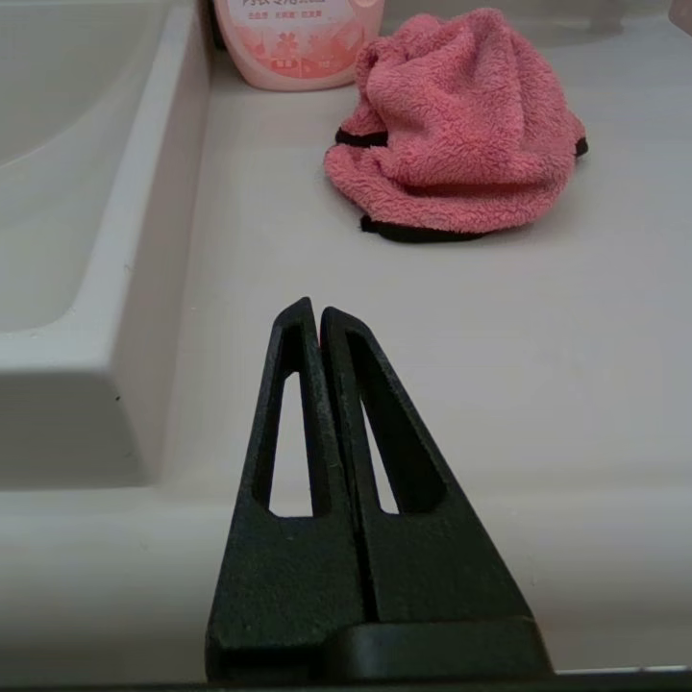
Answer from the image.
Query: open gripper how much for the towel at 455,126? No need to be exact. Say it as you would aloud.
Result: twelve centimetres
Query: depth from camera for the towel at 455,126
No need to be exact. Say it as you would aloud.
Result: twenty-eight centimetres
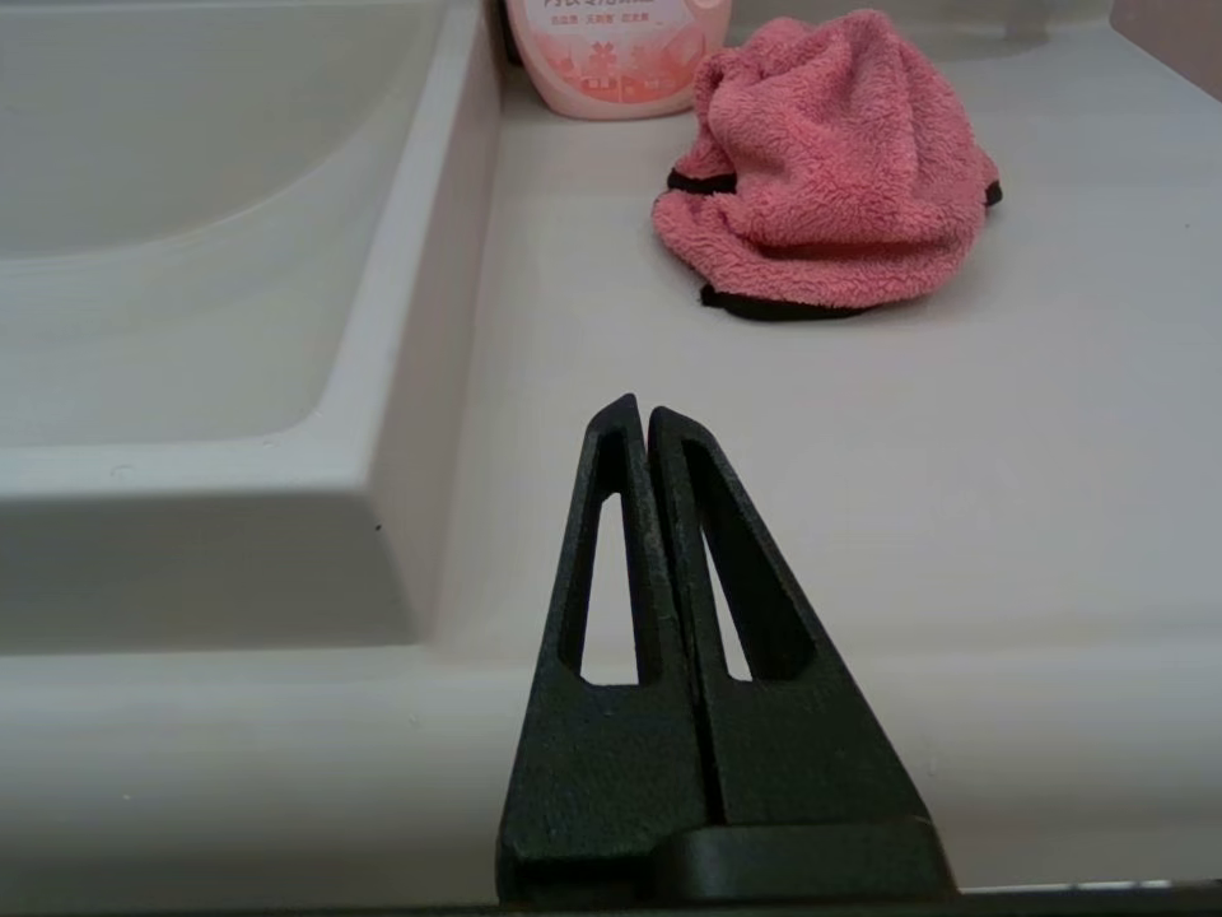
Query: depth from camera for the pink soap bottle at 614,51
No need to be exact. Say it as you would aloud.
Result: forty centimetres
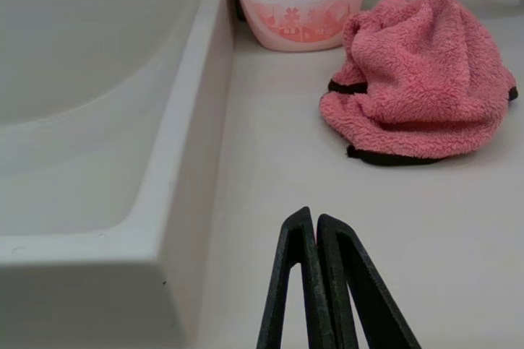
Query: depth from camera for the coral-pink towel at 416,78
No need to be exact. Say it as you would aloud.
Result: twenty-eight centimetres
